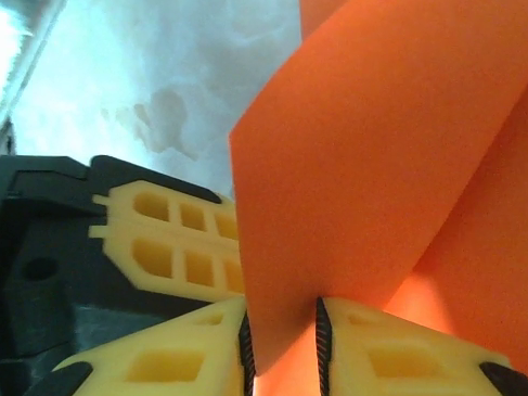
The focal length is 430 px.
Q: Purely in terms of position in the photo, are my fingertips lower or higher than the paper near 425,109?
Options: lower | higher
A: lower
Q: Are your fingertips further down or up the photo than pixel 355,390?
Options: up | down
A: up
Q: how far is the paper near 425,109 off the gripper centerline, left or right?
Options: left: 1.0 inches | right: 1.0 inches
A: right: 1.0 inches
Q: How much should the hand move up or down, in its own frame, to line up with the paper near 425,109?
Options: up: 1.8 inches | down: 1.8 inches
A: up: 1.8 inches
